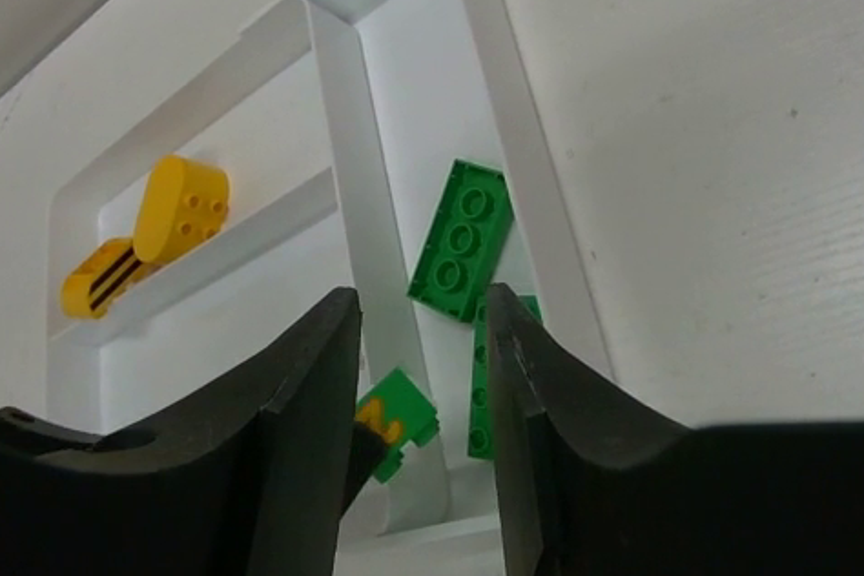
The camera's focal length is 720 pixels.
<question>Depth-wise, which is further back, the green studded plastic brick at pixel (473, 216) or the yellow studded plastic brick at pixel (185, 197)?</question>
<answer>the yellow studded plastic brick</answer>
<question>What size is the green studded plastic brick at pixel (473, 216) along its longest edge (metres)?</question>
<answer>0.063 m</answer>
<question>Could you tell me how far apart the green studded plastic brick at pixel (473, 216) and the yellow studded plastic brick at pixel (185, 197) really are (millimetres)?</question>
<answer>185 mm</answer>
